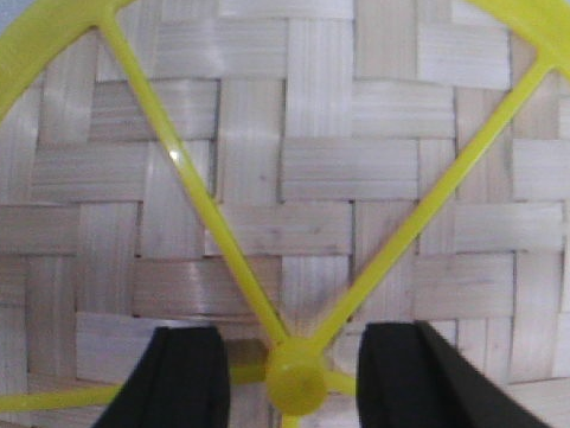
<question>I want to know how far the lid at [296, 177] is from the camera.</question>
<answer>13.8 cm.</answer>
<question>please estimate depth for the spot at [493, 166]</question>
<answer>14.4 cm.</answer>
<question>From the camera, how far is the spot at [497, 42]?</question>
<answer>14.6 cm.</answer>
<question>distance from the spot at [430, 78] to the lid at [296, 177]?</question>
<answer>4.1 cm.</answer>
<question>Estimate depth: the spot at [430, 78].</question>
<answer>14.2 cm.</answer>
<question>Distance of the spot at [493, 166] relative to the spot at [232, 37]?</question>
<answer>7.1 cm.</answer>
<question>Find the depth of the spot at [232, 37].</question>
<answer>14.1 cm.</answer>
